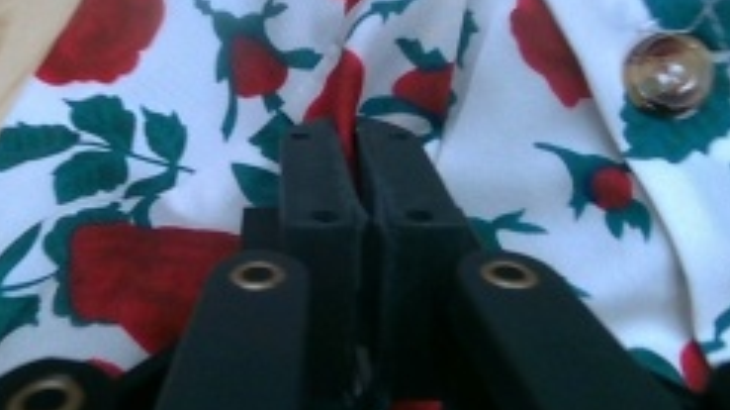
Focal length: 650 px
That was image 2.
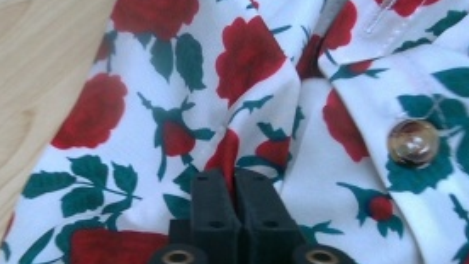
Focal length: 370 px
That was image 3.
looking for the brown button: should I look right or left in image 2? right
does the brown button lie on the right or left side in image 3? right
